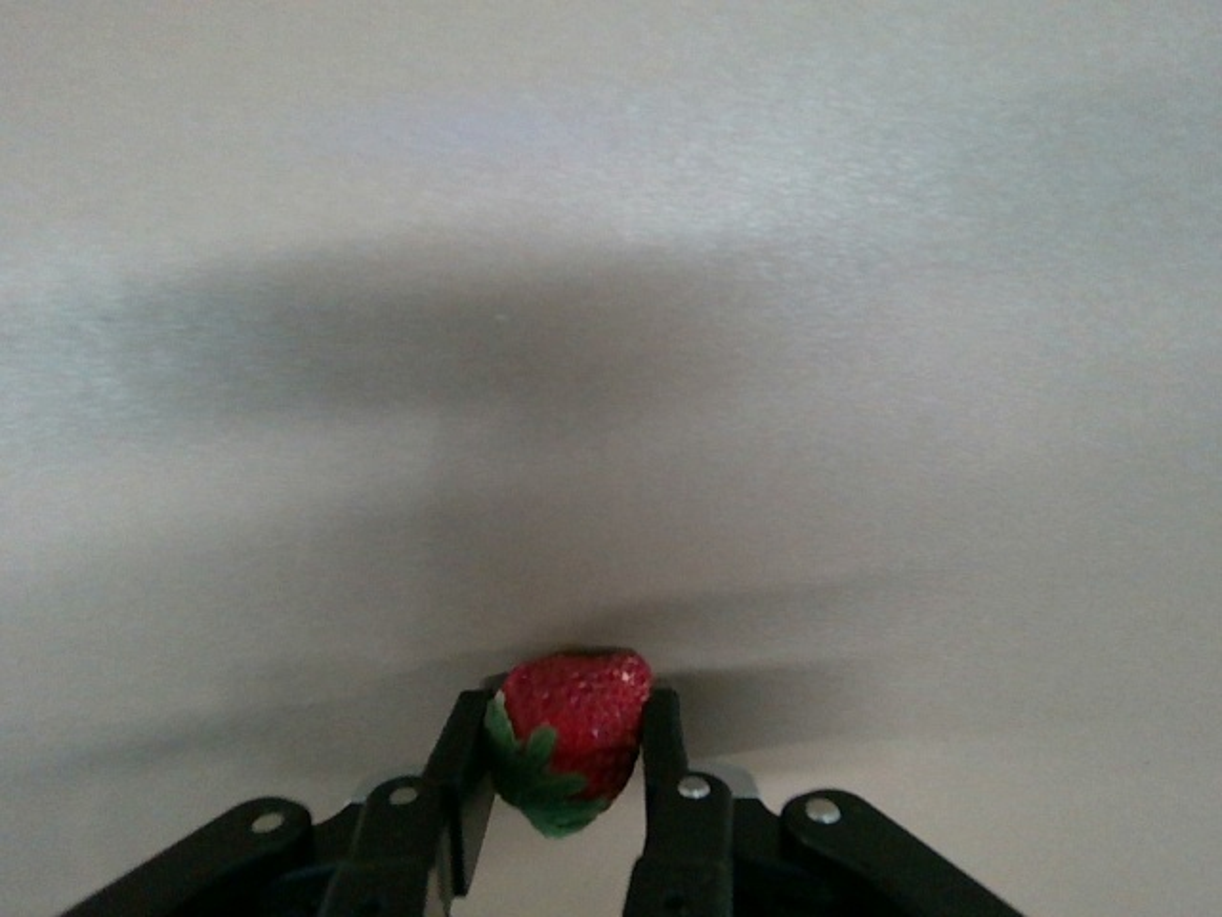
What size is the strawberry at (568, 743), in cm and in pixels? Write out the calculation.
Actual size ≈ 3.4 cm
Opposite edges: (568, 654), (568, 833)
Size in the image = 833 - 654 = 179 px
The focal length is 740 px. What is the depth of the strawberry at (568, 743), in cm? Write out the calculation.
Depth = focal length · actual size / size in the image = 740 · 3.4 / 179 = 14.1 cm
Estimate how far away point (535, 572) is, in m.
0.152
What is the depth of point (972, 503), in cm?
14.9
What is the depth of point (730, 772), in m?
0.163
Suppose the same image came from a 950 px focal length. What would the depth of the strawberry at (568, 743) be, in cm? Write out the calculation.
Depth = focal length · actual size / size in the image = 950 · 3.4 / 179 = 18.0 cm
